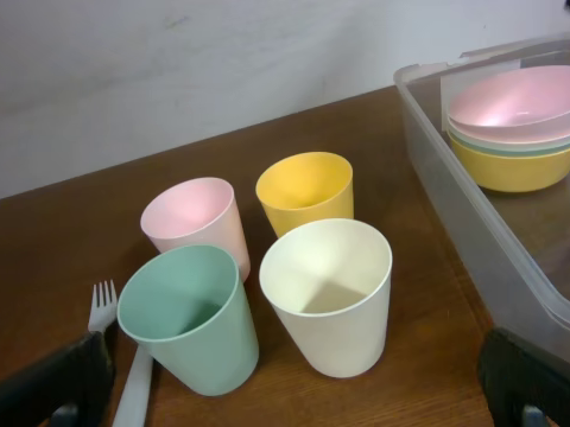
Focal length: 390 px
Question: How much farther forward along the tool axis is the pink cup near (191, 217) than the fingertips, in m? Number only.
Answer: 0.234

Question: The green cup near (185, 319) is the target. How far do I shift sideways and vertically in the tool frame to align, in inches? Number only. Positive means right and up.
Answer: (-3.4, -5.0)

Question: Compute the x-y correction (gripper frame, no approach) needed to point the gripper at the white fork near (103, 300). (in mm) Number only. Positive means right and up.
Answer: (-186, -160)

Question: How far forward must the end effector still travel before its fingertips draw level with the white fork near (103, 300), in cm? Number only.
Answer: 21.8

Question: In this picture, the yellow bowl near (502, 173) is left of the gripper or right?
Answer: right

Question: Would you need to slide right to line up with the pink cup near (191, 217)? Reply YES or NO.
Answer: NO.

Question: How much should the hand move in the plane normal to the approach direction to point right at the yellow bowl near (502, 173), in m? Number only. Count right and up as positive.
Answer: (0.174, -0.042)

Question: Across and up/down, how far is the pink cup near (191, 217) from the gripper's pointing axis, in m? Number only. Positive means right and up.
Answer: (-0.096, -0.080)

